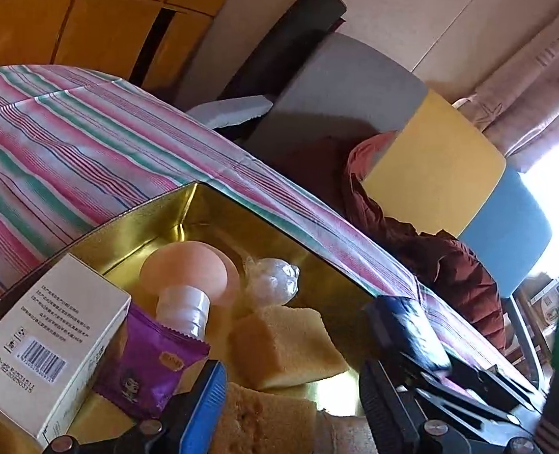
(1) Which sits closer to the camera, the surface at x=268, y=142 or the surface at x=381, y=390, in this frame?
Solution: the surface at x=381, y=390
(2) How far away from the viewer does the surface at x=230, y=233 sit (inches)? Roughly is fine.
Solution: about 12 inches
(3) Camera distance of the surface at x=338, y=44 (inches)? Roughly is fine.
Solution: about 36 inches
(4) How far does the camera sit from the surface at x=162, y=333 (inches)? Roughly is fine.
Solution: about 6 inches
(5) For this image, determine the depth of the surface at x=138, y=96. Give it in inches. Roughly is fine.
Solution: about 20 inches
